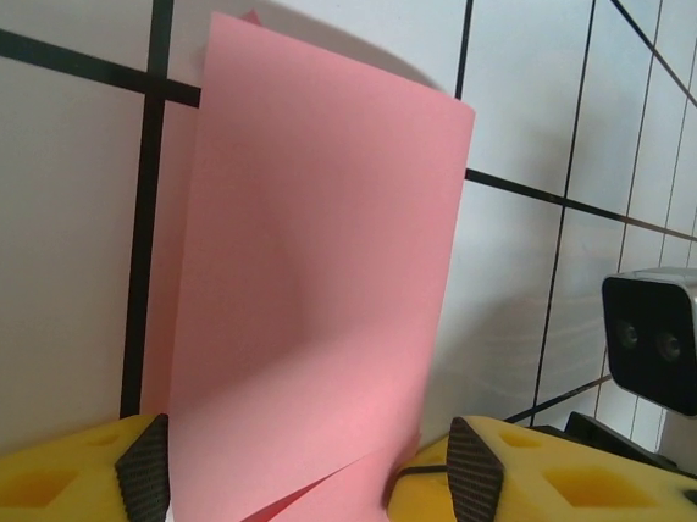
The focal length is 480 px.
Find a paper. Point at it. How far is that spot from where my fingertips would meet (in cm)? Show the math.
Where the fingertips would meet: pixel (311, 437), depth ≈ 9.4 cm
Paper: pixel (332, 157), depth ≈ 10.8 cm
Forward = object depth − fingertip depth = 10.8 − 9.4 = 1.4 cm
Right of the fingertips ≈ 0.5 cm
Down from the fingertips ≈ -5.7 cm
Straight-line distance = √(forward² + right² + down²) = √(1.4² + 0.5² + (-5.7)²) = 5.9 cm
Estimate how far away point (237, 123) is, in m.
0.092
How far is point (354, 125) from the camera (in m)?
0.110
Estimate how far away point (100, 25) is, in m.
0.081
